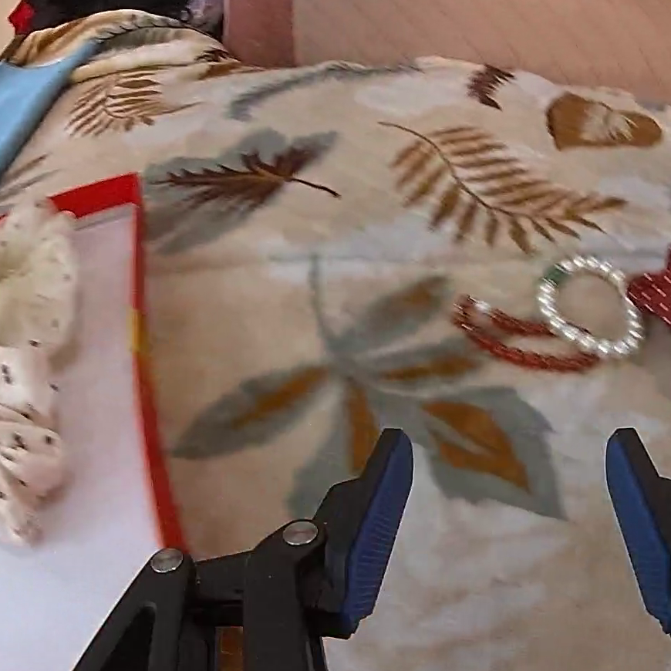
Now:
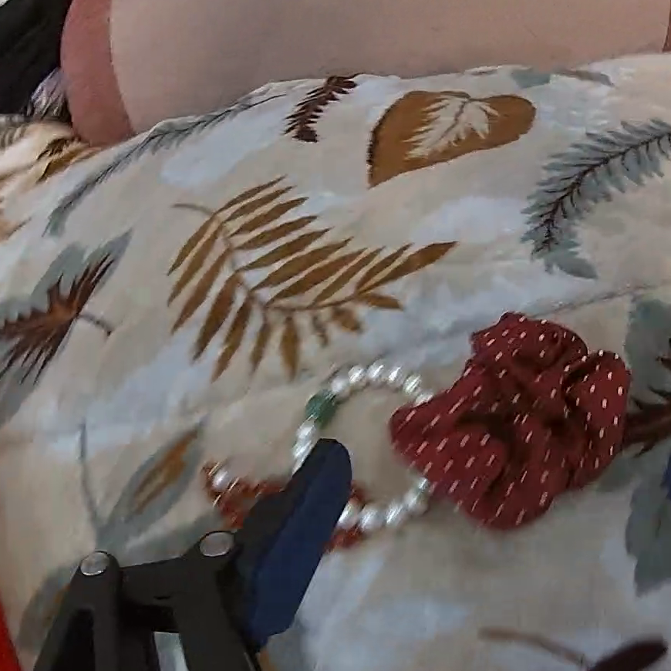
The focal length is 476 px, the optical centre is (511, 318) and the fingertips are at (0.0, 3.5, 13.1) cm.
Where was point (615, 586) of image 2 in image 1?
out of view
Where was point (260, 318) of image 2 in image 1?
[487, 215]
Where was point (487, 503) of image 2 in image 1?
out of view
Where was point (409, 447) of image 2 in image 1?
[644, 297]
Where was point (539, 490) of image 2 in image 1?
out of view
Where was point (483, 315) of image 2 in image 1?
[657, 248]
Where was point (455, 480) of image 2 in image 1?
out of view
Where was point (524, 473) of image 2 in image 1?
out of view
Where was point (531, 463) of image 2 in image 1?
out of view
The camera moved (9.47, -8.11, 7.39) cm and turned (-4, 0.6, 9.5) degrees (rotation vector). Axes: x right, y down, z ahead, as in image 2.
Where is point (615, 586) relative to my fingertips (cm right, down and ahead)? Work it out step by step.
Same point in image 1: out of view, so can't triangulate
Depth ≈ 15.5 cm
Right of the camera ≈ 3.9 cm
Down from the camera ≈ 10.1 cm
Offset = (right, down, depth) − fingertips = (3.9, 10.1, 15.5) − (0.0, 3.5, 13.1) = (3.9, 6.6, 2.4) cm
Between the fingers? no
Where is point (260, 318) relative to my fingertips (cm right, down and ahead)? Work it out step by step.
Same point in image 1: (487, 215)
Lens distortion: too large to triangulate
Depth ≈ 21.1 cm
Right of the camera ≈ -12.4 cm
Down from the camera ≈ 0.0 cm
Offset = (right, down, depth) − fingertips = (-12.4, 0.0, 21.1) − (0.0, 3.5, 13.1) = (-12.4, -3.5, 8.0) cm
Between the fingers? no
